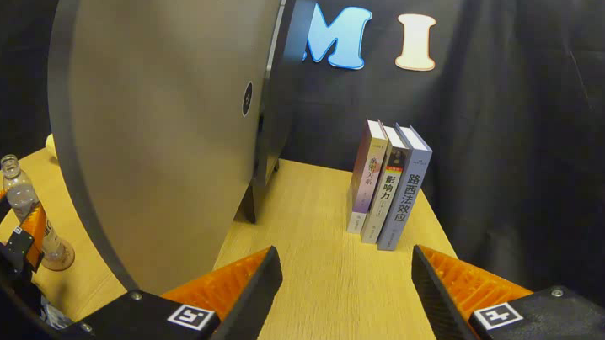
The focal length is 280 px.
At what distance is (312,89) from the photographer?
86.8 centimetres

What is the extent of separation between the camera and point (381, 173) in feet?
1.450

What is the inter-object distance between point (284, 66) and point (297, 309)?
42.8cm

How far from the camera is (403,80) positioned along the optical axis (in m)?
0.882

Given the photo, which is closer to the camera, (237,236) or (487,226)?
(237,236)

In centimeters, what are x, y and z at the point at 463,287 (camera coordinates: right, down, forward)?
(6.4, 6.1, 9.1)

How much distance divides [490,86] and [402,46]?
371 millimetres

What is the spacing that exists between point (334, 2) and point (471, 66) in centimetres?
59.0

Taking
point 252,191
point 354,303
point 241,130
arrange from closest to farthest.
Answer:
1. point 241,130
2. point 354,303
3. point 252,191

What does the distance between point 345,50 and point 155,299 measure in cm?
93.3

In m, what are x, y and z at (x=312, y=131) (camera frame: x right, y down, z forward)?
(0.032, -0.147, 0.913)

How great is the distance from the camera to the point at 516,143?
25.54 inches

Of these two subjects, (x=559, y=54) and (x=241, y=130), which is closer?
(x=241, y=130)

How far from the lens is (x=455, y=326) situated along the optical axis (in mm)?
69

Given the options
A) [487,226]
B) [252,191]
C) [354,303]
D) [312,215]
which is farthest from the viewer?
[487,226]

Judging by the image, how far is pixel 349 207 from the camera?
578 millimetres

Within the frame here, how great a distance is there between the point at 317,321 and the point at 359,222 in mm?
246

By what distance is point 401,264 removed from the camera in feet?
1.558

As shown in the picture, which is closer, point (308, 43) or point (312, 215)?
point (312, 215)

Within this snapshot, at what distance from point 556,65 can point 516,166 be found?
1.284 ft

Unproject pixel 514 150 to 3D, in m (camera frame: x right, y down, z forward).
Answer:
(0.658, -0.046, 0.659)

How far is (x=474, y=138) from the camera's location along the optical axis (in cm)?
79.7

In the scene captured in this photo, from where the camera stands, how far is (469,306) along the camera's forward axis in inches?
3.02
